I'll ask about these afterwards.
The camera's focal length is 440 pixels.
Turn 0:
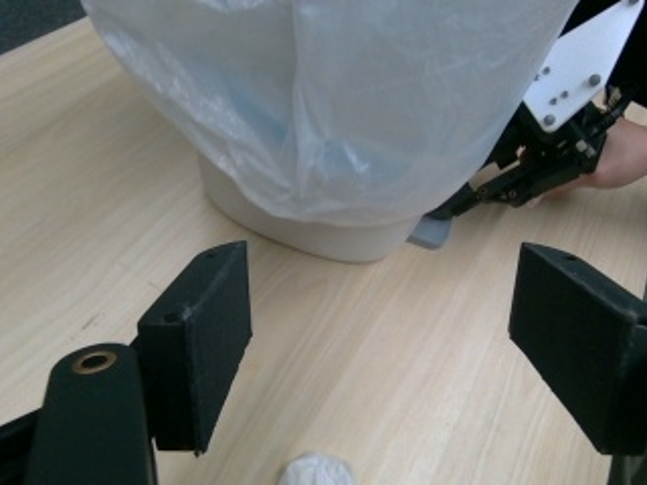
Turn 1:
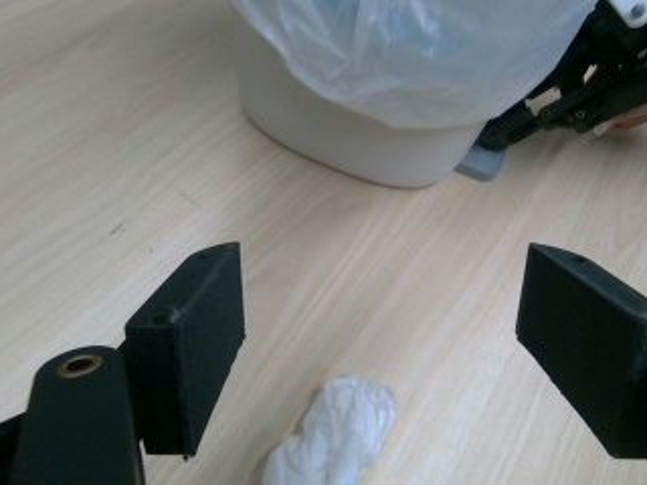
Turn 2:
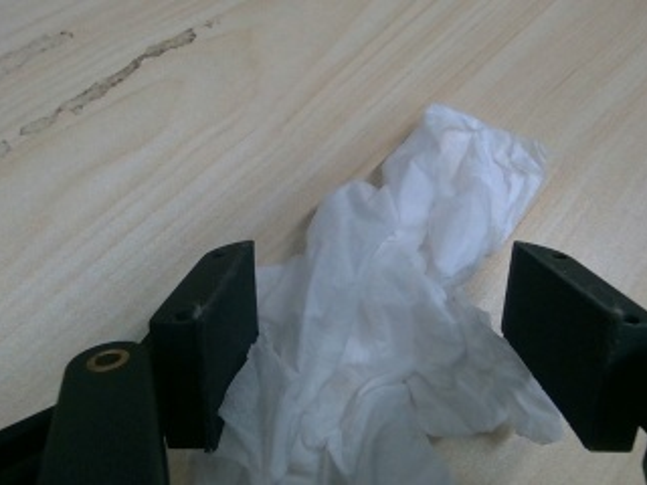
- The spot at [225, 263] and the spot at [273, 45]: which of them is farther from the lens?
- The spot at [273, 45].
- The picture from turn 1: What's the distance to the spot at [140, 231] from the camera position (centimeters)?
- 27.4 cm.
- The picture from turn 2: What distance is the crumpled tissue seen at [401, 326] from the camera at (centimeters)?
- 10.4 cm.
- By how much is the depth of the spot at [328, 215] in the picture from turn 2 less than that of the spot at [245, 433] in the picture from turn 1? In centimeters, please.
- 11.1 cm.
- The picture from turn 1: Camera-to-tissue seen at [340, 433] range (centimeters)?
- 21.4 cm.
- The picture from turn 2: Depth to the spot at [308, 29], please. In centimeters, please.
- 15.2 cm.
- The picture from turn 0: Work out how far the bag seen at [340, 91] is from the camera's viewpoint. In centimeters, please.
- 17.7 cm.
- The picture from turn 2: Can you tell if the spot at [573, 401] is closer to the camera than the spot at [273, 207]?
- Yes.
